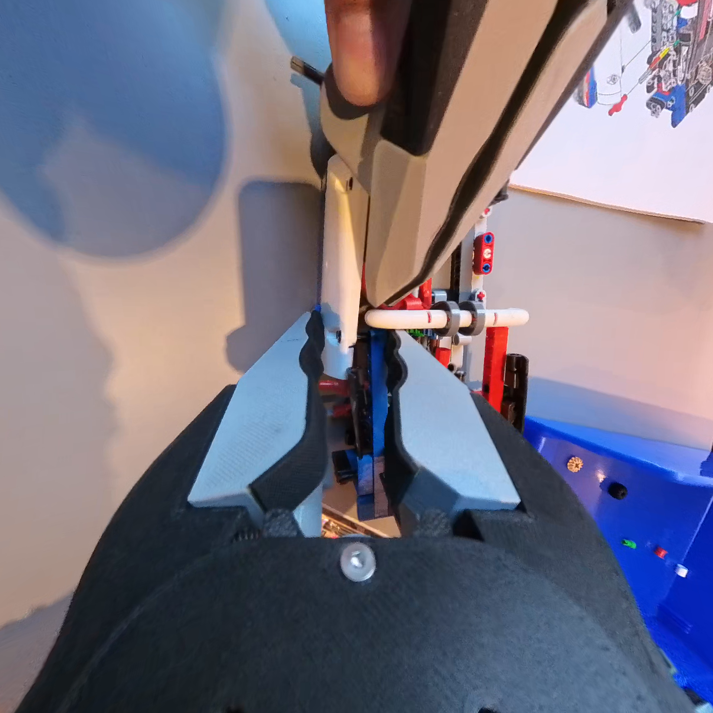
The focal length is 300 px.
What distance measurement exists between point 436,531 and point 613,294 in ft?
0.82

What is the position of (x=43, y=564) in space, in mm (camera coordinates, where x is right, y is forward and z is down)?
(-184, 176, 122)

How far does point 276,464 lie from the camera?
0.227ft

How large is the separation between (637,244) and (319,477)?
10.89 inches

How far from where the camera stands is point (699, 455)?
0.22m

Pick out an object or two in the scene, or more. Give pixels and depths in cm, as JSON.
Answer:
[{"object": "blue bin", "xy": [617, 482], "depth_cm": 25.6}, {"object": "blue beam", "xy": [376, 386], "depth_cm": 14.4}, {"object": "white panel", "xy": [341, 270], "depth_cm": 12.8}]

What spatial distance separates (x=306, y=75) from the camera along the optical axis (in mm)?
149

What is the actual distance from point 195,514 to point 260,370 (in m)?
0.05

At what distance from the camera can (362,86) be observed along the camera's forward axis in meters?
0.07

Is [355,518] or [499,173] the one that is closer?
[499,173]

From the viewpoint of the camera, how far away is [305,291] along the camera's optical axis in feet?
0.57

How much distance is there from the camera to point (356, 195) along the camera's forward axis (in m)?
0.12

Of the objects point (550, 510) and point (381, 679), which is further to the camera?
point (550, 510)

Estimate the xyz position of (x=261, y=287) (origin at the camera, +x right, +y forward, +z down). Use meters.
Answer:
(-0.054, 0.170, -0.039)

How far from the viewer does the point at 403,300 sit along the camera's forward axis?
0.14m

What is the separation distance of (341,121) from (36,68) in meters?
0.15

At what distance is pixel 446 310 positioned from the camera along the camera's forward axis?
0.13 meters

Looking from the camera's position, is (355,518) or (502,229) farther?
(355,518)
